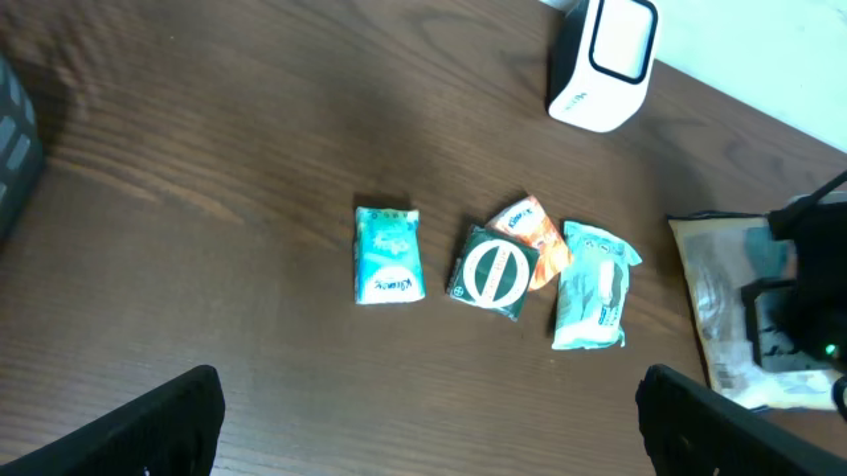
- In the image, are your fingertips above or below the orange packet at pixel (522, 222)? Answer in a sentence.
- In the image, the fingertips are below the orange packet at pixel (522, 222).
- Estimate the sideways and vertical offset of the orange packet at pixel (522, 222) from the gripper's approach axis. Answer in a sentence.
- You'd move 8.5 centimetres right and 8.6 centimetres down.
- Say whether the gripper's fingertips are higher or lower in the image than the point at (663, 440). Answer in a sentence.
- The gripper's fingertips are higher in the image.
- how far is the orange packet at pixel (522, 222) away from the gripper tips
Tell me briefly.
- Estimated at 31.0 centimetres.
